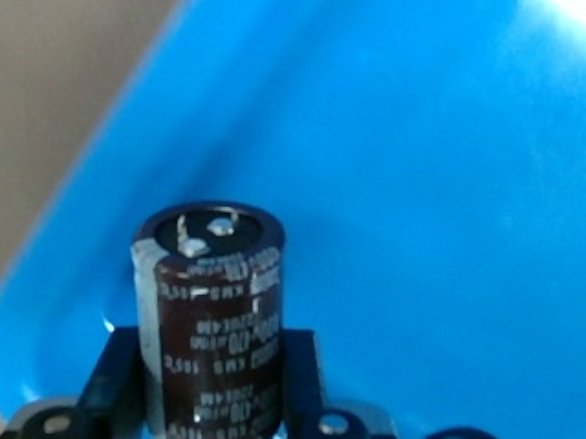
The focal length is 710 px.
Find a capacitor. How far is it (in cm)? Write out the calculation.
Pixel: (213, 331)
Edges: (140, 334), (279, 334)
Apparent size = 279 - 140 = 139 px
True size ≈ 2.8 cm
Distance = focal length · true size / apparent size = 710 · 2.8 / 139 = 14.3 cm
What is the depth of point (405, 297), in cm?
19.0
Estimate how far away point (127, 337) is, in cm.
15.4
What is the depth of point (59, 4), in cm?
17.9
